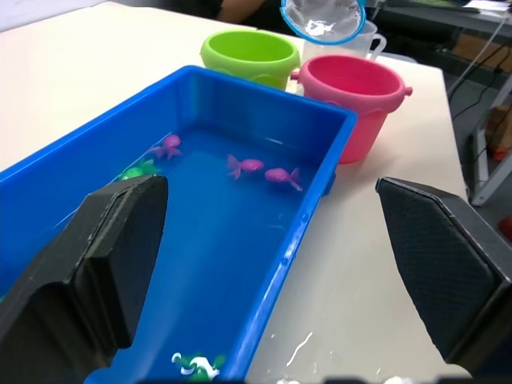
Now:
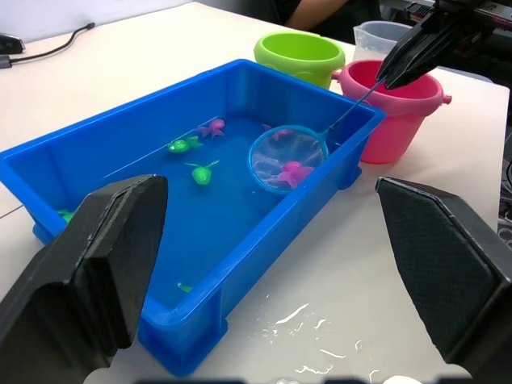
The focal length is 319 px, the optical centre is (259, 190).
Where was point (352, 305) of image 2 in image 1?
[361, 326]
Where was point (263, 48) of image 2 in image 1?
[211, 51]
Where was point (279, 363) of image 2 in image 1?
out of view
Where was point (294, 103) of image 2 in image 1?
[255, 110]
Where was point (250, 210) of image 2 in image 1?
[232, 239]
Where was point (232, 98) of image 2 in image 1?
[185, 110]
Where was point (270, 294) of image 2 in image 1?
[276, 334]
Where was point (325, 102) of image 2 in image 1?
[291, 106]
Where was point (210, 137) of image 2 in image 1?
[166, 158]
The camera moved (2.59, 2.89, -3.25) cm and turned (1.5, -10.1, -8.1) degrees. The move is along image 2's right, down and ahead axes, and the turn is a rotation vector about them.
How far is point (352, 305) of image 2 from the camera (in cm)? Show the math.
In image 1: (361, 326)
Lens distortion: small
Corrected for the turn = (361, 326) rotated by (-1.5, 10.1, 8.1) degrees = (406, 365)
Disparity in y = 365 − 305 = 60 px
Pixels from centre = 365 − 190 = 175 px
Depth = (focal length × move down − pixels from centre × move ahead) ÷ disparity = (319 × 2.89 − 175 × (-3.25)) ÷ 60 = (921.91 − (-568.75)) ÷ 60 = 1490.66 ÷ 60 = 24.8 cm
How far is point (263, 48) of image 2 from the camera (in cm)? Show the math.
In image 1: (211, 51)
Lens distortion: small
Corrected for the turn = (211, 51) rotated by (-1.5, 10.1, 8.1) degrees = (287, 60)
Disparity in x = 287 − 263 = 24 px
Pixels from centre = 287 − 259 = 28 px
Depth = (focal length × move right − pixels from centre × move ahead) ÷ disparity = (319 × 2.59 − 28 × (-3.25)) ÷ 24 = (826.21 − (-91)) ÷ 24 = 917.21 ÷ 24 = 38.2 cm
